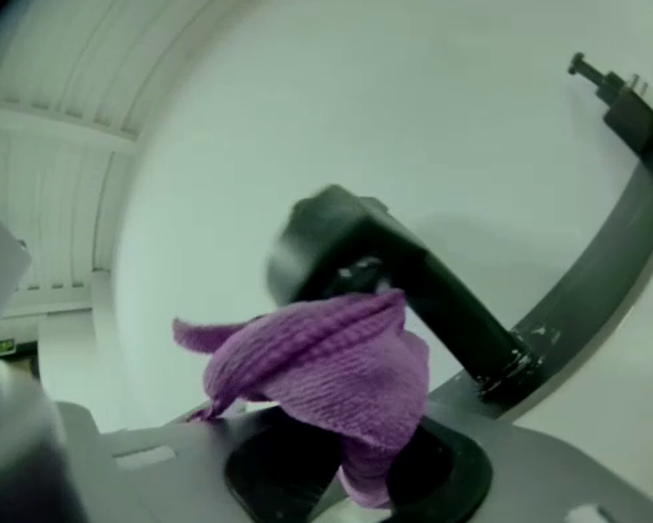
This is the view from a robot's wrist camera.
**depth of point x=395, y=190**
Around 22.0 centimetres.

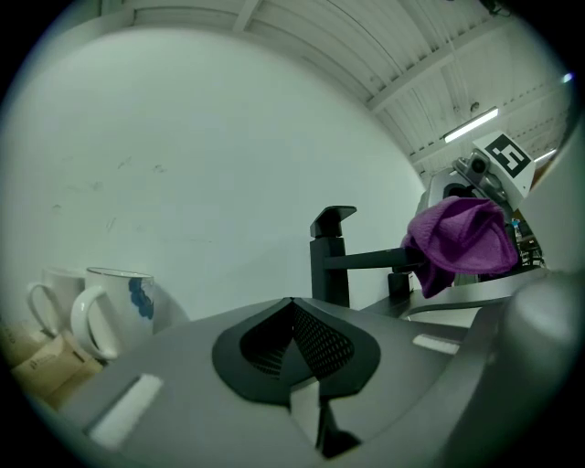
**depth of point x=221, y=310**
Around 16.5 centimetres.

